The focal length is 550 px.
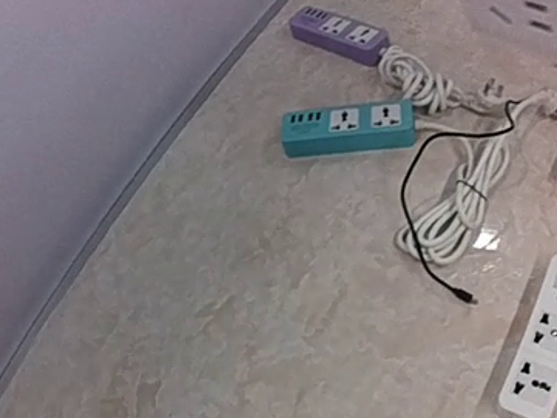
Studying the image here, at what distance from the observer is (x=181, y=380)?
1.771ft

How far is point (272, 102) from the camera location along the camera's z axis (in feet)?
2.424

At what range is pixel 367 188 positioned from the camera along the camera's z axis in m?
0.608

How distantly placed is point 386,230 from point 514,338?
177mm

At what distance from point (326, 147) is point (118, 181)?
0.970 feet

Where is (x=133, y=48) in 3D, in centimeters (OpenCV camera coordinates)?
(-19.2, -21.8, 69.6)

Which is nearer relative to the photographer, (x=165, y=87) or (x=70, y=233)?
(x=70, y=233)

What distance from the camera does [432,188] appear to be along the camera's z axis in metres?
0.583

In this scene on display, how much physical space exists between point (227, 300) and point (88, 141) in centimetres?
28.6

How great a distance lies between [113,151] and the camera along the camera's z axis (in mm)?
717

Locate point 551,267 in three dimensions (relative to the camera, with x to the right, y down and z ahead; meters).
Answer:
(0.252, 0.049, 0.458)

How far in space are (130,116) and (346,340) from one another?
425 millimetres

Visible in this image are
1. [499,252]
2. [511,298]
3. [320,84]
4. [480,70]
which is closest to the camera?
[511,298]

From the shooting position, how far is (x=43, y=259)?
2.168ft

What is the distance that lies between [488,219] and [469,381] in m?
0.175

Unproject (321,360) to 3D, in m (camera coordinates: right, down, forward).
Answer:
(0.042, 0.145, 0.509)

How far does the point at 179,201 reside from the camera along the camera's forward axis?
68.5 cm

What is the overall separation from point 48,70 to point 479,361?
0.565 meters

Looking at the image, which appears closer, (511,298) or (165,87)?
(511,298)

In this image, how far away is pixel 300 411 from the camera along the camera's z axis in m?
0.485

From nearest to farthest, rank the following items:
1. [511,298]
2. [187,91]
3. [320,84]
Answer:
[511,298] → [320,84] → [187,91]

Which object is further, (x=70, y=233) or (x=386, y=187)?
(x=70, y=233)

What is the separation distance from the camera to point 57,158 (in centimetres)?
64.4
